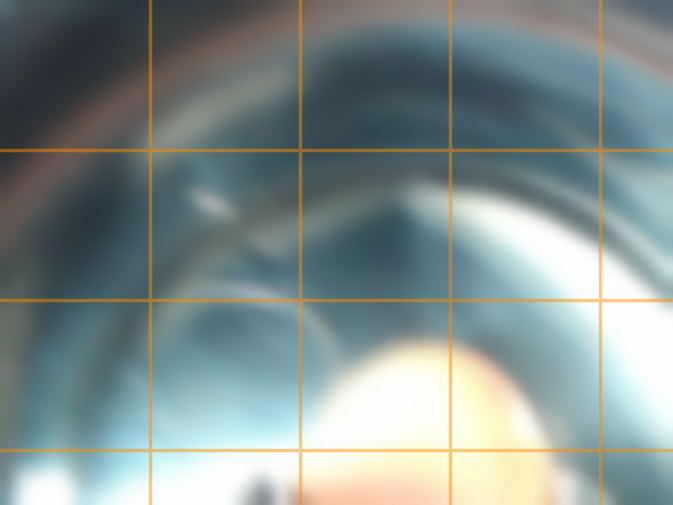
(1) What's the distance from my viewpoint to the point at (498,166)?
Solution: around 6.5 inches
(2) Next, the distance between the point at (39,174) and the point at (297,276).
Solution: around 2.0 inches
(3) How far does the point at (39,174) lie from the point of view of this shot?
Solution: around 6.6 inches
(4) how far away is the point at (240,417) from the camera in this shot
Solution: around 6.9 inches
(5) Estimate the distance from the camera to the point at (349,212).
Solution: around 6.9 inches
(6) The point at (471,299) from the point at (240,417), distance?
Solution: around 2.1 inches
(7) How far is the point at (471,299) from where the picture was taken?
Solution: around 6.7 inches
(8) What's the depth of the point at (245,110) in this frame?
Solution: around 6.6 inches
